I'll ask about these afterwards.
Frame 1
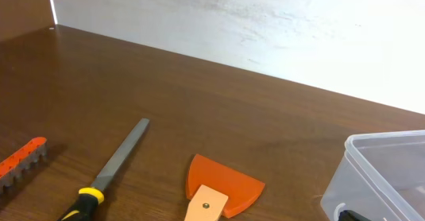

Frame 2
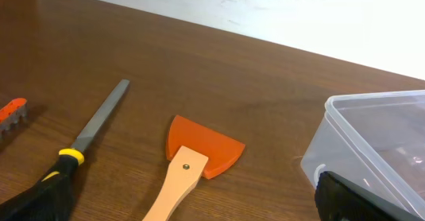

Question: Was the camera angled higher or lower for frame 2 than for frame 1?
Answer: lower

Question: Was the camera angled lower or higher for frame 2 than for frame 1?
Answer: lower

